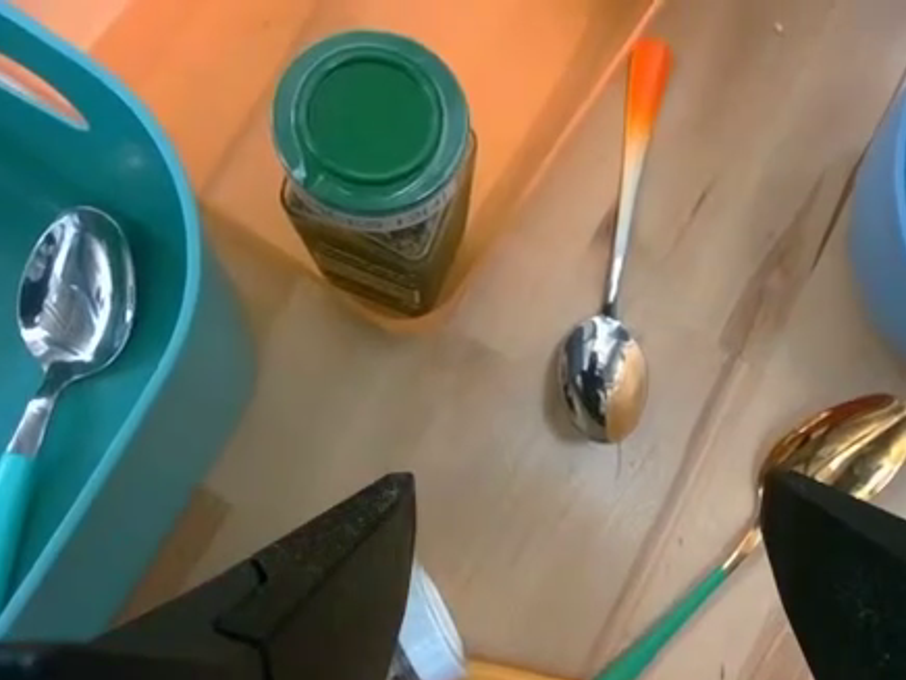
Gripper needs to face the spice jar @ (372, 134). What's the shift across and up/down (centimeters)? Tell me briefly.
It needs 4.5 cm left and 5.6 cm up.
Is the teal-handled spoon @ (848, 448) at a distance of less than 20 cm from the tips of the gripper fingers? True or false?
True.
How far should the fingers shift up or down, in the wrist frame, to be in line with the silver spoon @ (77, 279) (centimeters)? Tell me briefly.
Shift 1.1 cm up to line up.
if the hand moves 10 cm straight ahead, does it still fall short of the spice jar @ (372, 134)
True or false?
False.
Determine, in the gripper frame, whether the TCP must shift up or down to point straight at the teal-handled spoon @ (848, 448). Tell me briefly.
Go down.
